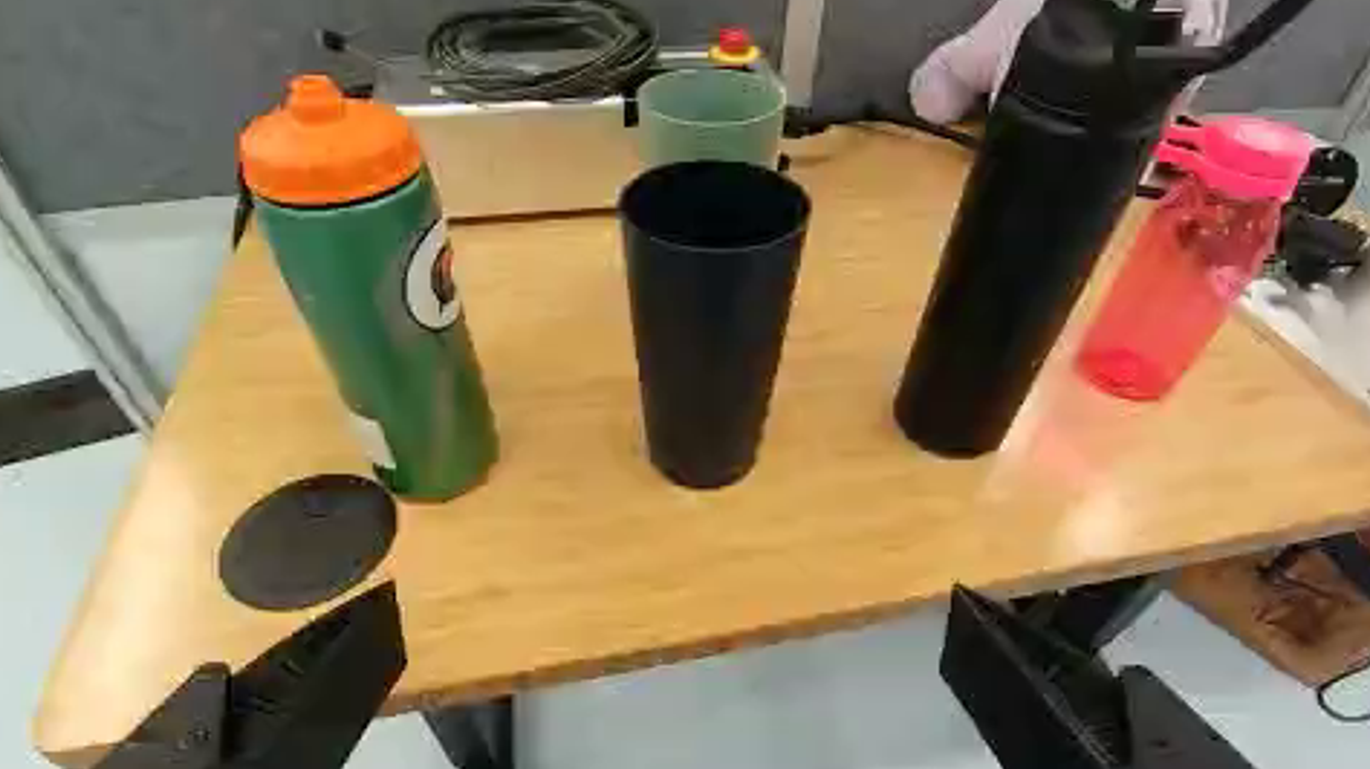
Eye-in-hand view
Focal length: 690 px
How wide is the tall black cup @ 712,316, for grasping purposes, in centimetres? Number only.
7.5
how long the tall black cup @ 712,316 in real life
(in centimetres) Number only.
18.0
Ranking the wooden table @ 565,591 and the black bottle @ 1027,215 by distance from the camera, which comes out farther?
wooden table
